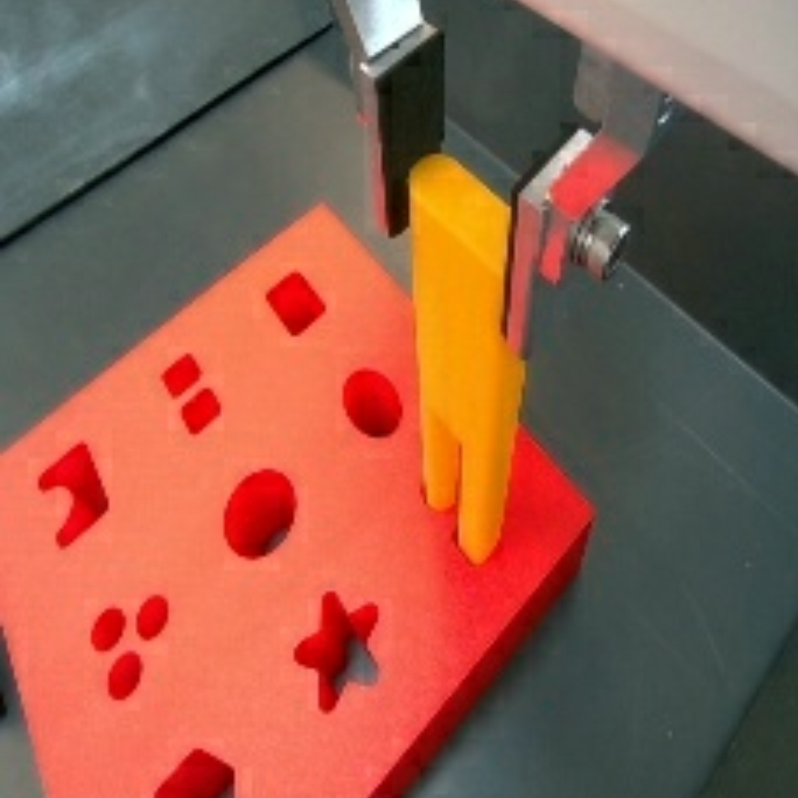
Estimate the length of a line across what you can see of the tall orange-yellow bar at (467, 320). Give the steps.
Real span ~ 14.5 cm
Edges: (459, 164), (481, 563)
Span in pixels = sqrt((481 - 459)**2 + (563 - 164)**2) = 400 px
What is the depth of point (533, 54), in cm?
36.8
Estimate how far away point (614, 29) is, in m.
0.074
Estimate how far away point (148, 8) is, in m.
0.485
